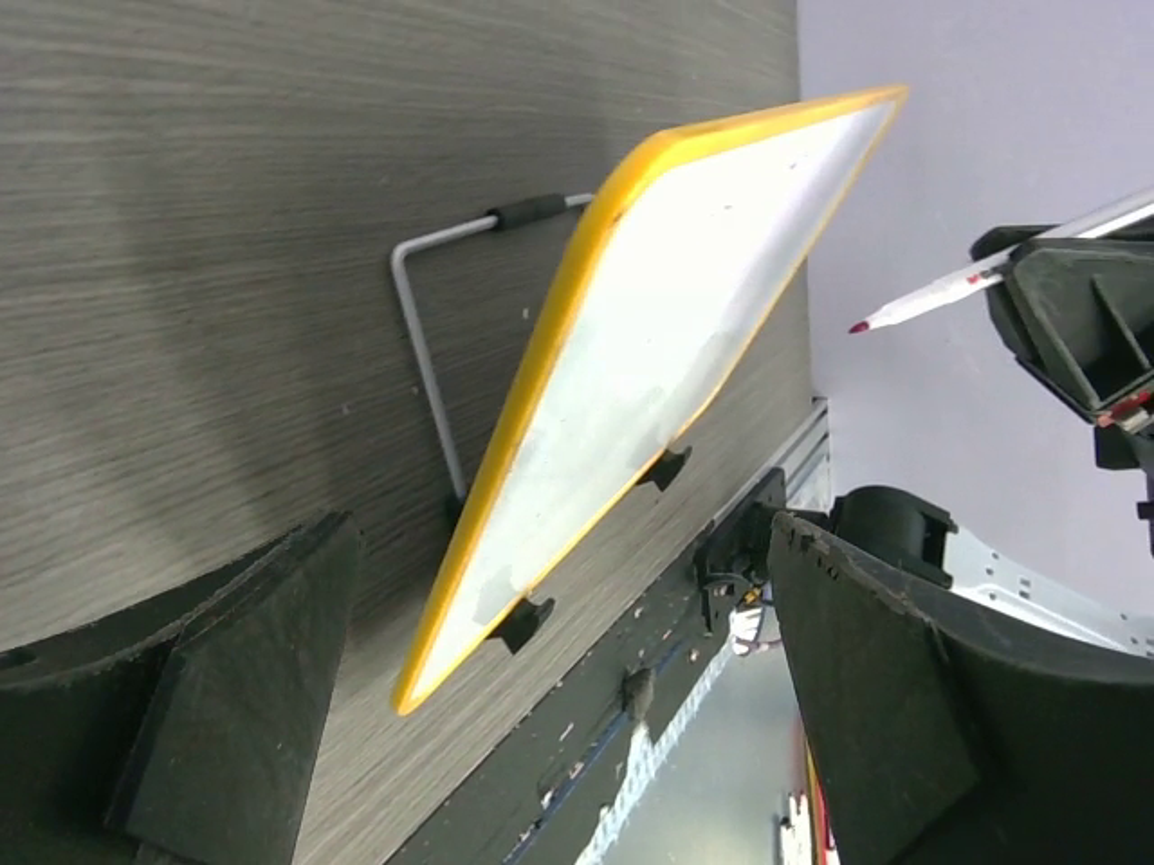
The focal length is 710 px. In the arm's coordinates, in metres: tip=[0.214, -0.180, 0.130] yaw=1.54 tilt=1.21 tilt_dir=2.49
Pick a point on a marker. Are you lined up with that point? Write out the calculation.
Marker: at (947, 289)
Spot straight below the gripper: (236, 493)
Offset right in the image ≈ 0.162 m
Offset up in the image ≈ 0.071 m
Image right, in the arm's axes = (cos(yaw), sin(yaw)) = (cos(1.54), sin(1.54)) = (0.031, 1.000)
Image up, in the arm's axes = (-sin(yaw), cos(yaw)) = (-1.000, 0.031)
Move = offset right × image right + offset up × image up = 0.162 × (0.031, 1.000) + 0.071 × (-1.000, 0.031) = (-0.066, 0.164) m
Goal = tip + move = (0.214, -0.180) + (-0.066, 0.164) = (0.148, -0.016) m
Distance to move = √((-0.066)² + 0.164²) = 0.177 m
Lined up (within 0.02 m)? 0.177 ≥ 0.02, so no
